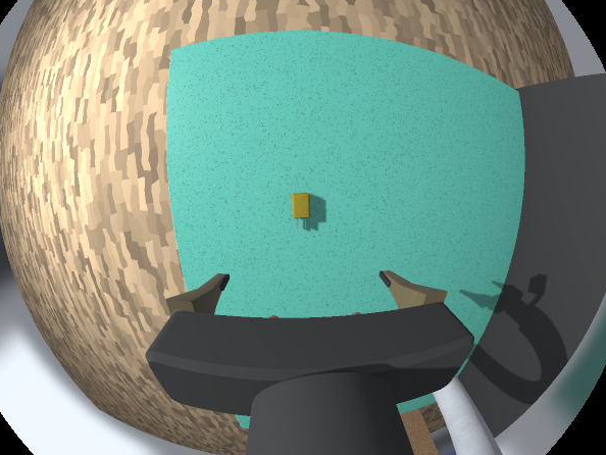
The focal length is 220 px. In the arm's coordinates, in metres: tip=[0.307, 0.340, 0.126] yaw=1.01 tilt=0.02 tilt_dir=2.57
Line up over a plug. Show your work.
Plug: pixel (301, 206)
Where the gripper would land: (297, 214)
Offset right in the image: about 0.007 m
Offset up in the image: about 0.011 m
Image right, in the arm's axes = (cos(yaw), sin(yaw)) = (cos(1.01), sin(1.01)) = (0.532, 0.847)
Image up, in the arm's axes = (-sin(yaw), cos(yaw)) = (-0.847, 0.532)
Move = offset right * image right + offset up * image up = 0.007 * (0.532, 0.847) + 0.011 * (-0.847, 0.532) = (-0.006, 0.012) m
Target = tip + move = (0.307, 0.340) + (-0.006, 0.012) = (0.301, 0.352) m
Length of the move = sqrt((-0.006)^2 + 0.012^2) = 0.013 m
Already lined up (within 0.02 m)? 0.013 < 0.02, so yes
